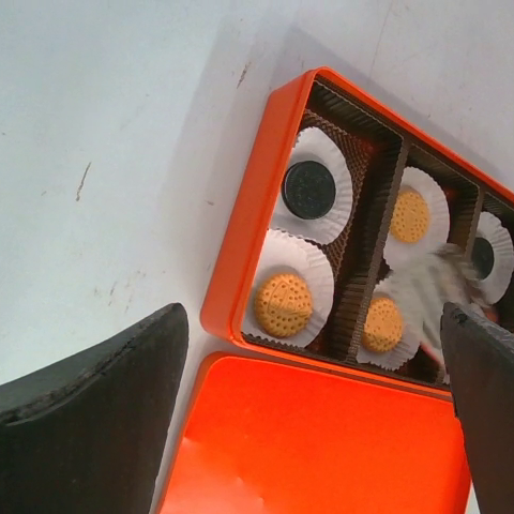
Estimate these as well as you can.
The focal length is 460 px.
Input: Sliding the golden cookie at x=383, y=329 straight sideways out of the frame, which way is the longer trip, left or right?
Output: left
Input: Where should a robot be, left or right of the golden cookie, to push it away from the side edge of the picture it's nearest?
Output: right
